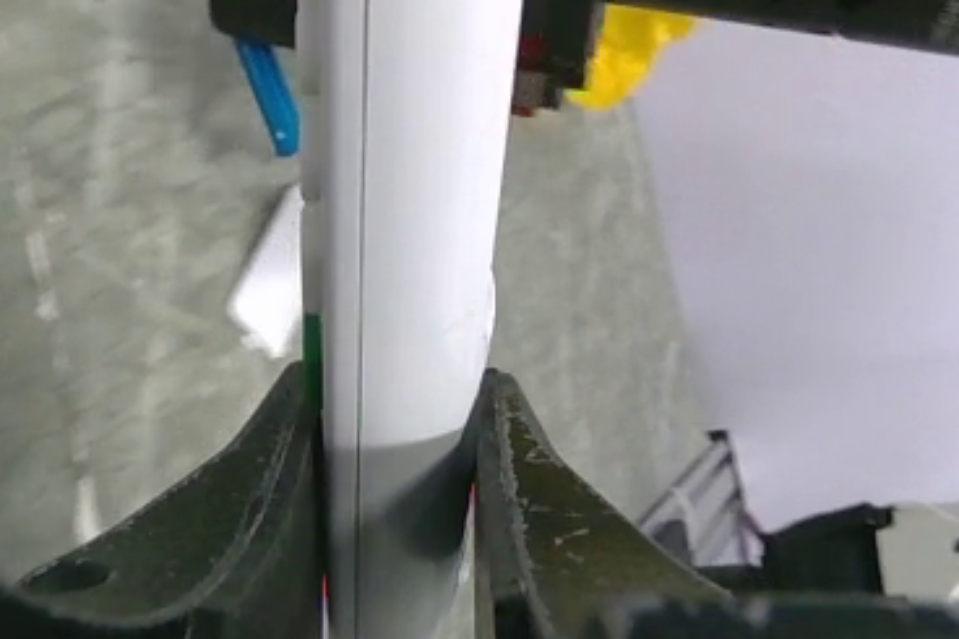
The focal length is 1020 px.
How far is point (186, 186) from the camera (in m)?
0.309
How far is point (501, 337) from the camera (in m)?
0.486
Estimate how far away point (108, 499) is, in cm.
25.7
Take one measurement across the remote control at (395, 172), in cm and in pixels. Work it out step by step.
True span: about 1.9 cm
Opposite edges: (301, 163), (498, 183)
Span in the image = sqrt((498 - 301)^2 + (183 - 163)^2) = 198 px
